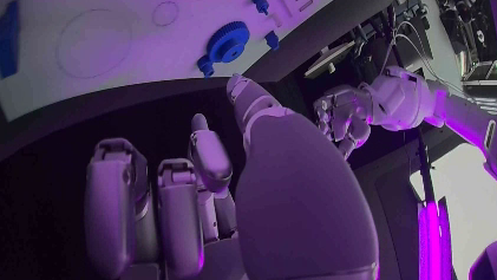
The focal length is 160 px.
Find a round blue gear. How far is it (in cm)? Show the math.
Pixel: (229, 40)
Edges: (209, 58), (247, 28)
Apparent size = sqrt((247 - 209)^2 + (58 - 28)^2) = 48 px
True size: about 5.8 cm
Depth = focal length * true size / apparent size = 160 * 5.8 / 48 = 19.3 cm
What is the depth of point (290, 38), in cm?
32.5
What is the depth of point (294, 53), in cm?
46.4
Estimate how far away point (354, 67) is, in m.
2.02
